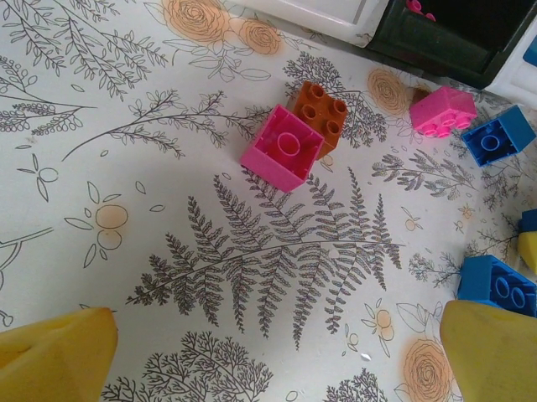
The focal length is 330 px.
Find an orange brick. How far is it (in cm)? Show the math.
Pixel: (323, 113)
Opposite edges: (305, 81), (338, 143)
Apparent size = √((338 - 305)² + (143 - 81)²) = 70 px
Real size ≈ 4.1 cm
Distance from the camera = focal length · real size / apparent size = 330 · 4.1 / 70 = 19.3 cm
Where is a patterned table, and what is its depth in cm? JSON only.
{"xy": [168, 209], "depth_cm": 15.3}
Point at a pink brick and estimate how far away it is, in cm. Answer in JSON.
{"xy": [284, 148], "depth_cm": 16.9}
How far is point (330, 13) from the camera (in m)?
0.19
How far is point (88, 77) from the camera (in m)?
0.15
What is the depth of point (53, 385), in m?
0.07
